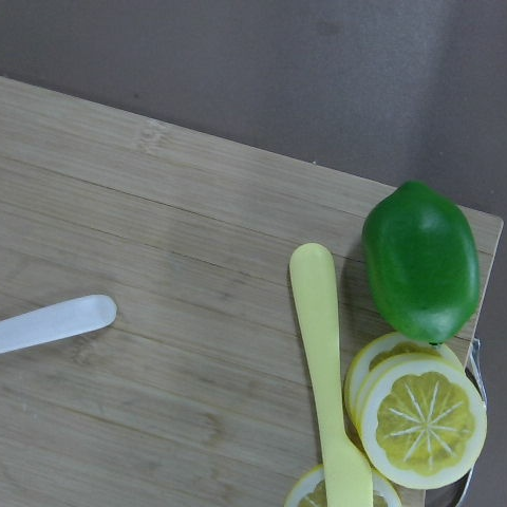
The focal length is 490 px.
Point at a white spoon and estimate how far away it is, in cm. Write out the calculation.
Pixel: (30, 331)
Opposite edges: (28, 312), (37, 345)
Apparent size = sqrt((37 - 28)^2 + (345 - 312)^2) = 34 px
True size ≈ 1.6 cm
Depth = focal length * true size / apparent size = 490 * 1.6 / 34 = 23.1 cm
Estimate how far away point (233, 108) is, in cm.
27.4
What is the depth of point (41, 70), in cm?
27.7
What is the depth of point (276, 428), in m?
0.24
